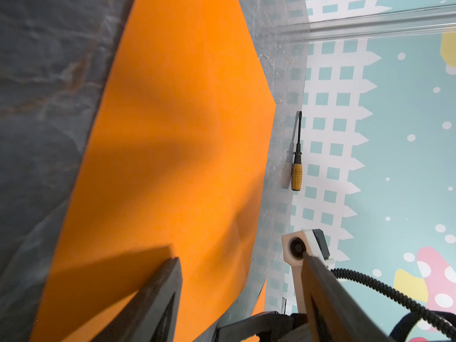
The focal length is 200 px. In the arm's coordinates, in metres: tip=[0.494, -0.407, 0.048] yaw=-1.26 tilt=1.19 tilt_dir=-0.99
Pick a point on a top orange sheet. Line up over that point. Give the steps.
Top orange sheet: pixel (167, 194)
Going straight down, the gripper lands at: (185, 254)
Gap right in the picture ≈ -0.011 m
Gap up in the picture ≈ 0.036 m
Picture right, in the arm's axes = (cos(yaw), sin(yaw)) = (cos(-1.26), sin(-1.26)) = (0.306, -0.952)
Picture up, in the arm's axes = (-sin(yaw), cos(yaw)) = (0.952, 0.306)
Move = gap right × picture right + gap up × picture up = -0.011 × (0.306, -0.952) + 0.036 × (0.952, 0.306) = (0.031, 0.021) m
New position = tip + move = (0.494, -0.407) + (0.031, 0.021) = (0.525, -0.386) m
Length of the move = √(0.031² + 0.021²) = 0.037 m
Lined up already (within 0.02 m)? 0.037 ≥ 0.02, so no
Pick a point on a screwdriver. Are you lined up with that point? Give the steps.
Screwdriver: pixel (296, 168)
Going straight down, the gripper lands at: (185, 254)
Gap right in the picture ≈ 0.361 m
Gap up in the picture ≈ -0.046 m (measured in the arm's xy plane; from this camera angle, the point appears above the landing spot)
Picture right, in the arm's axes = (cos(yaw), sin(yaw)) = (cos(-1.26), sin(-1.26)) = (0.306, -0.952)
Picture up, in the arm's axes = (-sin(yaw), cos(yaw)) = (0.952, 0.306)
Move = gap right × picture right + gap up × picture up = 0.361 × (0.306, -0.952) + (-0.046) × (0.952, 0.306) = (0.067, -0.358) m
New position = tip + move = (0.494, -0.407) + (0.067, -0.358) = (0.561, -0.765) m
Length of the move = √(0.067² + (-0.358)²) = 0.364 m
Lined up (within 0.02 m)? 0.364 ≥ 0.02, so no
